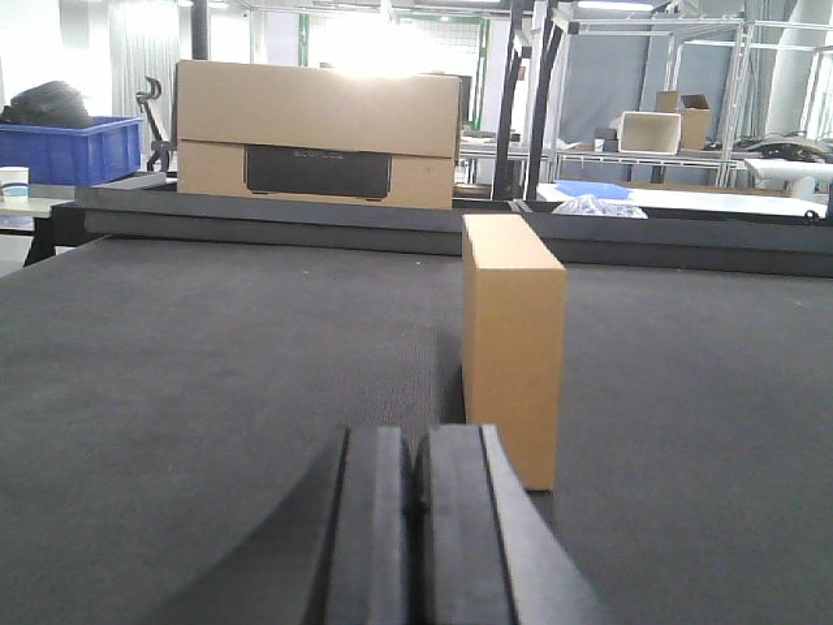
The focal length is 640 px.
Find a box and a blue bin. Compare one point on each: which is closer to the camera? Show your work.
Box: pixel (290, 133), depth ~ 108.3 cm
Blue bin: pixel (102, 152), depth ~ 184.0 cm
Comparison: 108.3 < 184.0
Closer to the camera: box
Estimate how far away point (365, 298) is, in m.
0.828
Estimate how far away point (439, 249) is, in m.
1.090
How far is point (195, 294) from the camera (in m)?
0.811
